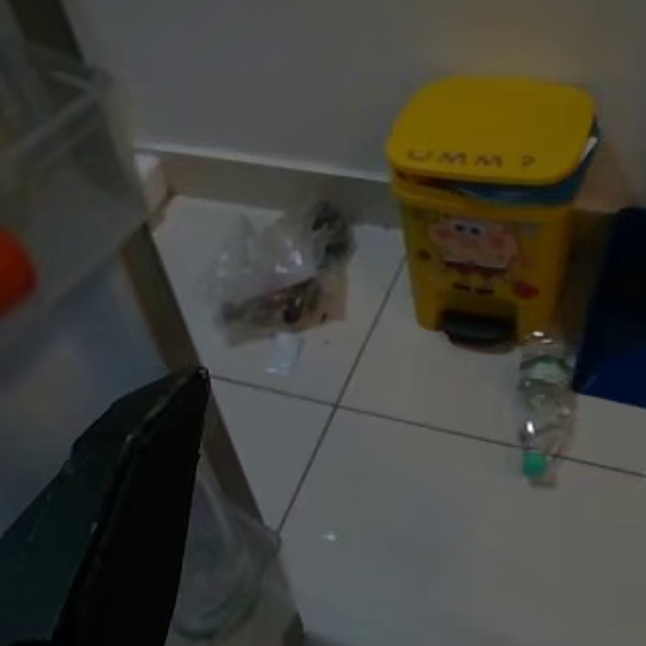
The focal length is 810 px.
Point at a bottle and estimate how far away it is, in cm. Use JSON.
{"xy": [547, 399], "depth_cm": 100.7}
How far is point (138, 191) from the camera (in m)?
0.292
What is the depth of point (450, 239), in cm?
99.1
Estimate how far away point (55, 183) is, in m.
0.266
